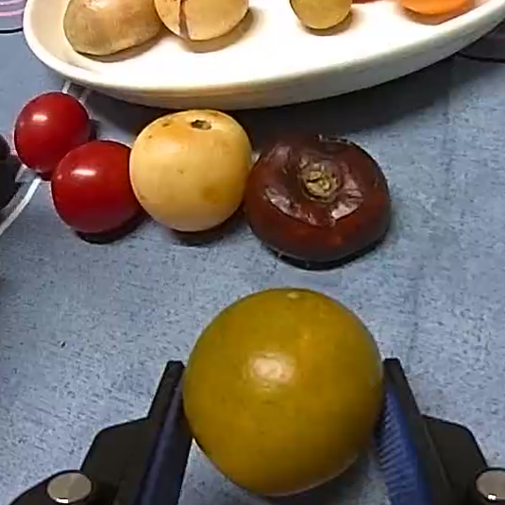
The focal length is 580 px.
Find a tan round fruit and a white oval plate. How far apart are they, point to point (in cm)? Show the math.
Tan round fruit: at (192, 161), depth ~ 16.1 cm
White oval plate: at (281, 72), depth ~ 17.3 cm
Offset across the image ~ 3.8 cm
Depth offset = 17.3 - 16.1 = 1.2 cm
Distance = sqrt(offset across the image**2 + depth offset**2) = sqrt(3.8**2 + 1.2**2) = 4.0 cm
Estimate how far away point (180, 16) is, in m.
0.223
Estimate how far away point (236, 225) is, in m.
0.184
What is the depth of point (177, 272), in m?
0.177
